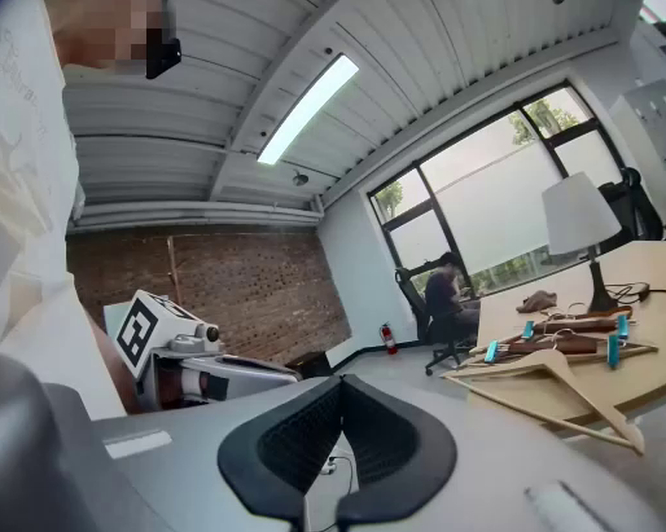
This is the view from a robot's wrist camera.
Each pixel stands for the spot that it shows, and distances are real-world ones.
Operator: dist the point at x=298, y=207 to the point at x=276, y=250? Roughly is fine. Use a full sentence.
Robot: The estimated distance from the point at x=276, y=250 to the point at x=298, y=207 is 0.9 metres.
Operator: Between the point at x=276, y=250 and the point at x=472, y=190, which is further from where the shot was taken? Use a full sentence.
Robot: Of the point at x=472, y=190 and the point at x=276, y=250, the camera is farther from the point at x=276, y=250.
Operator: If I'm looking through this camera, how far away is the point at x=469, y=338? Roughly is fine. Use a full sentence.
Robot: The point at x=469, y=338 sits 1.7 metres from the camera.
Operator: How far into the scene is the point at x=298, y=207, counting from the camera? Roughly is fine. Use a full sentence.
Robot: The point at x=298, y=207 lies at roughly 3.4 metres from the camera.
